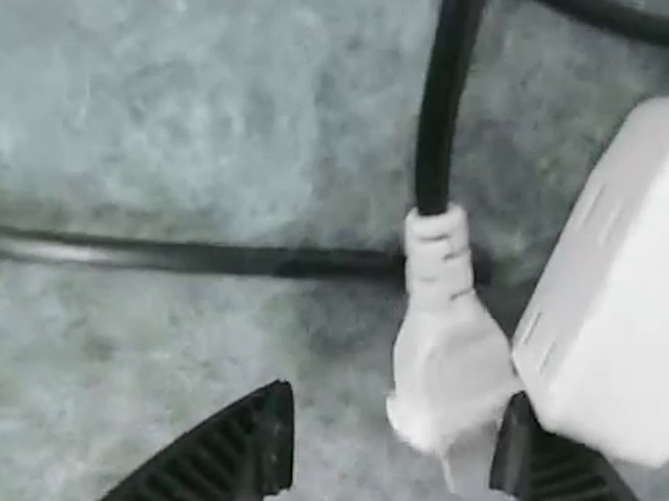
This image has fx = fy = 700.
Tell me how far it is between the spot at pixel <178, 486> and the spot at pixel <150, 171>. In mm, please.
51 mm
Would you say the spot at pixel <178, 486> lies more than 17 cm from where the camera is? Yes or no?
No
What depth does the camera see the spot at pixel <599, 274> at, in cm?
9.5 cm
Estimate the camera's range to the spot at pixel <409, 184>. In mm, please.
116 mm
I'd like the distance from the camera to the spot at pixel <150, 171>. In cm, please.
11.8 cm
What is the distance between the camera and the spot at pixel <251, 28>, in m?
0.110 m
